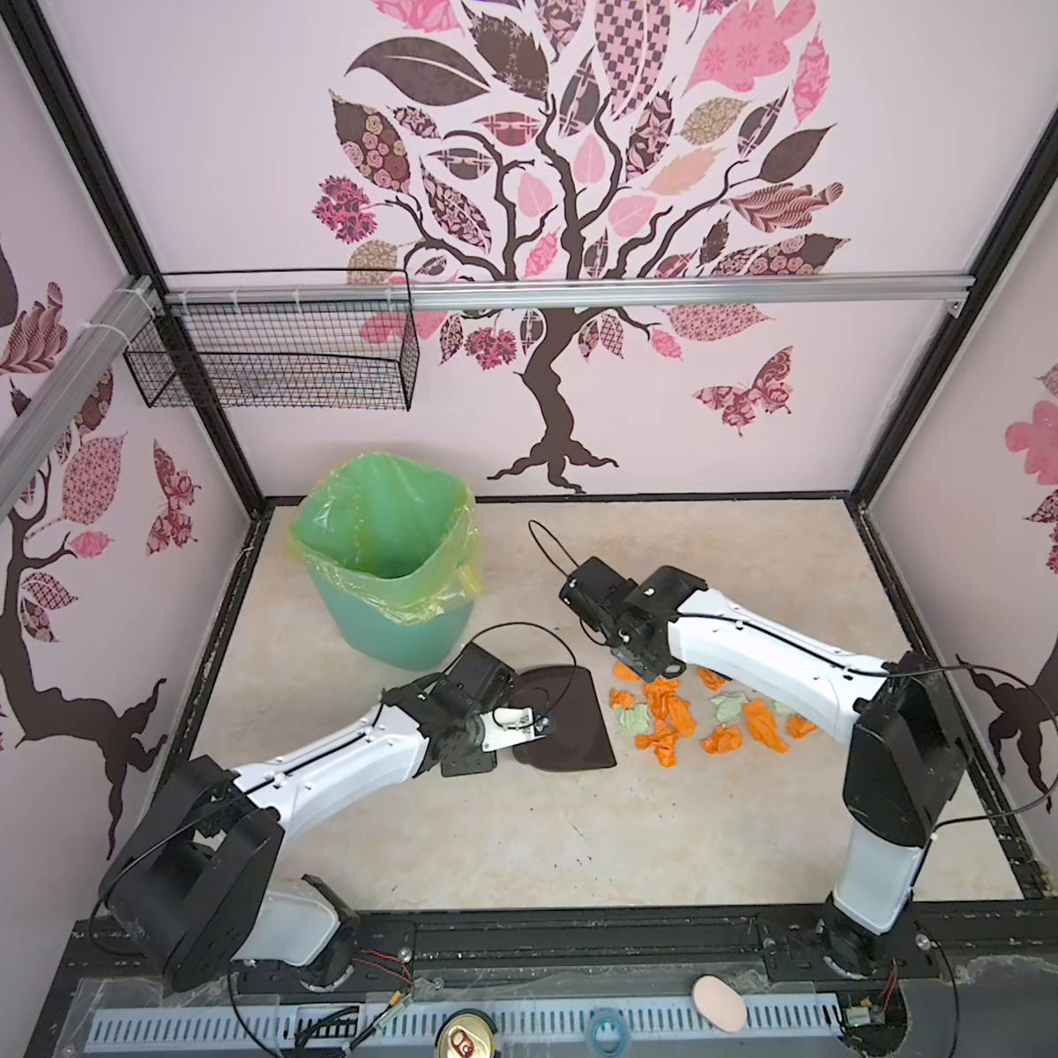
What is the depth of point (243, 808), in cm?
46.0
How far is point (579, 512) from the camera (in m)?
1.22
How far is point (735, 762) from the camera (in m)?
0.91
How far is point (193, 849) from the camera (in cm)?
46.9
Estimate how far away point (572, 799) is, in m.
0.88
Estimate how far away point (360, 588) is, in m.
0.80
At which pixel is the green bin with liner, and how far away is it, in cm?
(389, 545), 107.5 cm
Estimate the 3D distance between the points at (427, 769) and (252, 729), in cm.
44.2
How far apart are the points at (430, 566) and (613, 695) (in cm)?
35.8
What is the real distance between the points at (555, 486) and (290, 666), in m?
0.58
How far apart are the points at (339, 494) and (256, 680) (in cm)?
33.3
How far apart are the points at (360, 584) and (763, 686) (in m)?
0.49
